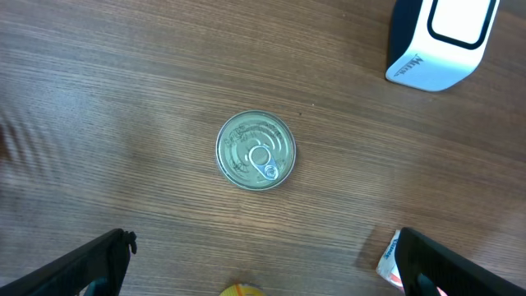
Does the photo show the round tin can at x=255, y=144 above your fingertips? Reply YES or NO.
YES.
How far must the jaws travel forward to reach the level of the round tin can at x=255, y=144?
15.6 centimetres more.
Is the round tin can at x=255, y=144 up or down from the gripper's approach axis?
The gripper should go down.
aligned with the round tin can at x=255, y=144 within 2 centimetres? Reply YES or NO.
NO
